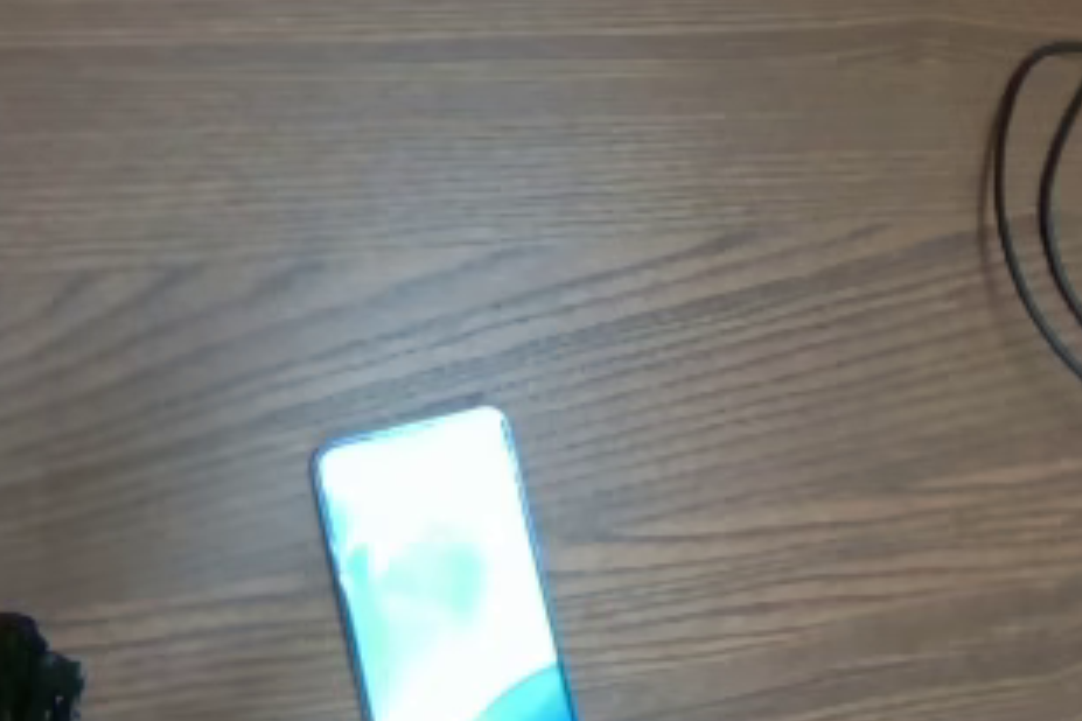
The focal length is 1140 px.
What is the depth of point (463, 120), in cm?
48.0
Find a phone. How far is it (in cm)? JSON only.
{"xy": [421, 498], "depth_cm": 43.4}
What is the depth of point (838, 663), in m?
0.480
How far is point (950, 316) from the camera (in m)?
0.533
